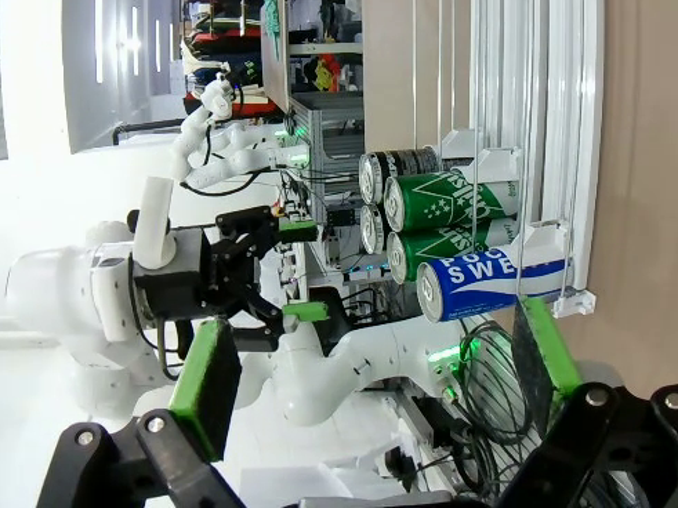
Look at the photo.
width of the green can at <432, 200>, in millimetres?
50 millimetres.

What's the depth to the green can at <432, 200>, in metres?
0.46 metres.

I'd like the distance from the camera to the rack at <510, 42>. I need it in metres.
0.49 metres.

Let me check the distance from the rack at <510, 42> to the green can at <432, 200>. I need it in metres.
0.18 metres.

